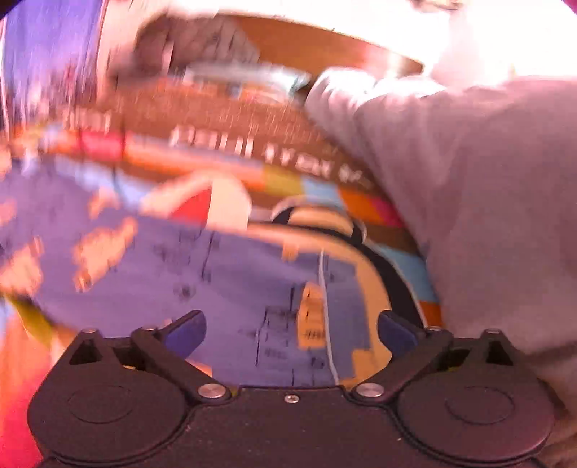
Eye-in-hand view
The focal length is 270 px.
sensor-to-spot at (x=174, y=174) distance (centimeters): 37.2
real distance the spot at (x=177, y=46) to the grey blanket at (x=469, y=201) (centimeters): 153.7
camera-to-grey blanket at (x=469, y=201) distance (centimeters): 19.9
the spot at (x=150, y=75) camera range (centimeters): 112.9
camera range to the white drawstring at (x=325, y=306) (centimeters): 23.0
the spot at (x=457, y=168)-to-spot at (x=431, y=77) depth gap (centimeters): 121.2
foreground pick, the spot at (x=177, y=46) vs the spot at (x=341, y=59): spot at (x=177, y=46)
